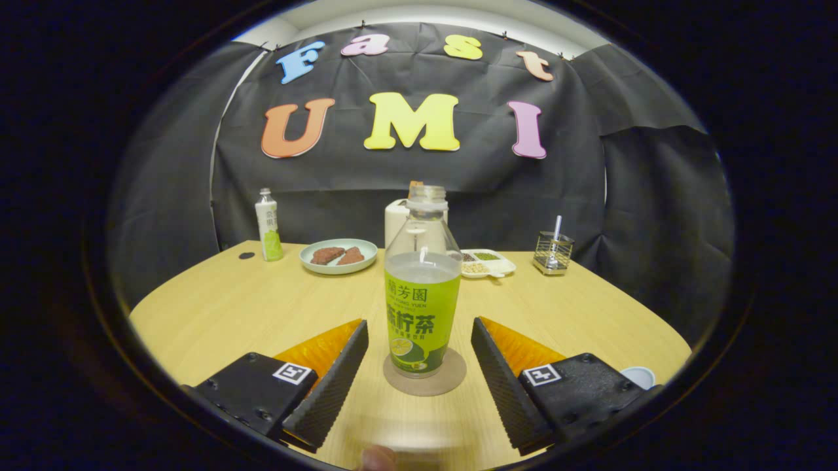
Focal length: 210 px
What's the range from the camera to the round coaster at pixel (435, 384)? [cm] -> Looks like 16.7cm.
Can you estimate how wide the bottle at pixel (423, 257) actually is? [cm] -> About 5.5cm, judging by the image.
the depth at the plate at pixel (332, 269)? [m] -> Close to 0.407m.
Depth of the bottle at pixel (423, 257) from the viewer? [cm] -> It's roughly 14.5cm from the lens.
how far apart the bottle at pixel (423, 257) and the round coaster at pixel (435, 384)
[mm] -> Roughly 160mm in a straight line.
